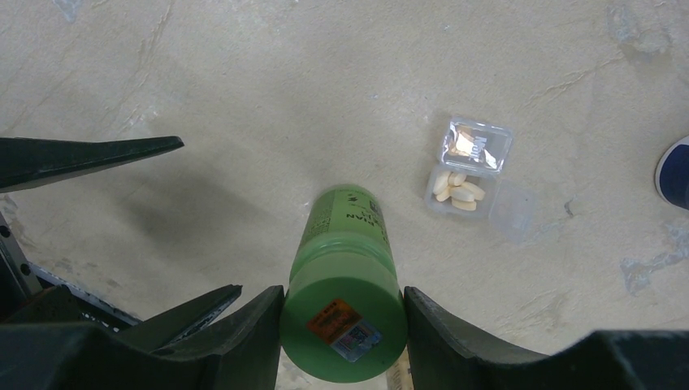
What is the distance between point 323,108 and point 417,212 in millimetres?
94

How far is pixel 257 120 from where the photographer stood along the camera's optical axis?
0.226m

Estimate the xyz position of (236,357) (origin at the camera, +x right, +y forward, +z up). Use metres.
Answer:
(-0.024, 0.072, -0.033)

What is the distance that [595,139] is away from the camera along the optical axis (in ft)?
0.747

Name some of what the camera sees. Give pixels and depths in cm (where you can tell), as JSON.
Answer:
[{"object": "green bottle", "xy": [345, 244], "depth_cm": 15.0}, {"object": "small clear container", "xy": [478, 148]}]

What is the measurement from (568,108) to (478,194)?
0.261 ft

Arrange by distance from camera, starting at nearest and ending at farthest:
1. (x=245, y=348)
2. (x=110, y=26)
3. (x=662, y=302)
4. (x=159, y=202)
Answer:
(x=245, y=348) → (x=110, y=26) → (x=159, y=202) → (x=662, y=302)

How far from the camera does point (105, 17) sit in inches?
8.21

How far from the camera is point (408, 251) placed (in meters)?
0.253

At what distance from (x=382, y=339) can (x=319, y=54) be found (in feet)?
0.547

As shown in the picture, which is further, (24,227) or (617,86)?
(24,227)

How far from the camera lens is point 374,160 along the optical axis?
0.765 feet

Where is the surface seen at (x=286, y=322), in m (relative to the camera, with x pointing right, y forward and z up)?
(-0.023, 0.125, -0.044)

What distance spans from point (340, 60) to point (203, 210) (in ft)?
0.447

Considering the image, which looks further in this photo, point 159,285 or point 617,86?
point 159,285

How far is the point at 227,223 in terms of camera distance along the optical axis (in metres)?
0.248

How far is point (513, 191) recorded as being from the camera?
23.9 centimetres

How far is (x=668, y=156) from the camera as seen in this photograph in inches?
8.86
